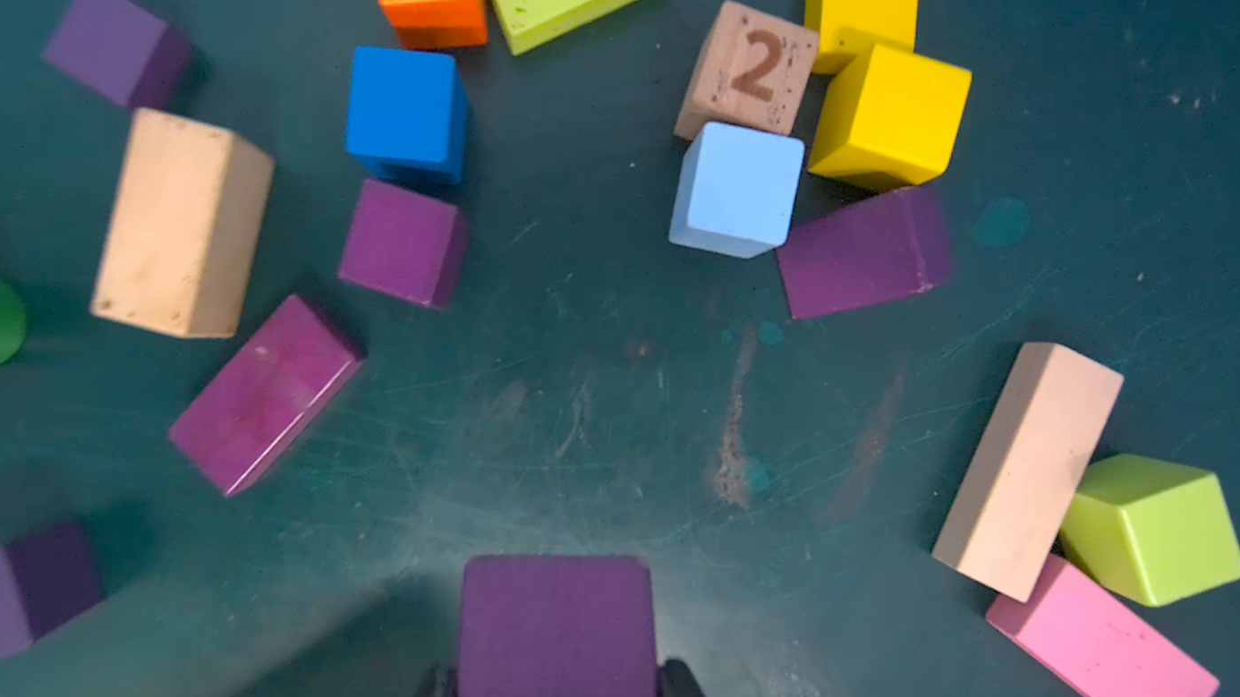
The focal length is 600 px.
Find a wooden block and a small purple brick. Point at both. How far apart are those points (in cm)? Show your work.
Wooden block: pixel (1057, 399), depth ~ 19.2 cm
Small purple brick: pixel (293, 365), depth ~ 19.5 cm
Offset in the image plane ~ 24.4 cm
Depth offset = 19.5 - 19.2 = 0.3 cm
Total distance = sqrt(offset in the image plane**2 + depth offset**2) = sqrt(24.4**2 + 0.3**2) = 24.4 cm
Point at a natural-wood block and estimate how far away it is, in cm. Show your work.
Location: (759, 52)
Opposite edges: (695, 66), (800, 100)
Size in the image = sqrt((800 - 695)**2 + (100 - 66)**2) = 110 px
Physical size ~ 3.2 cm
Depth = focal length * physical size / size in the image = 600 * 3.2 / 110 = 17.5 cm
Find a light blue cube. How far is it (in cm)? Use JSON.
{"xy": [741, 175], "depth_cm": 17.6}
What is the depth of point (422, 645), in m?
0.21
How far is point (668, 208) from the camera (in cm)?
20.7
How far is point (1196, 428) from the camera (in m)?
0.21
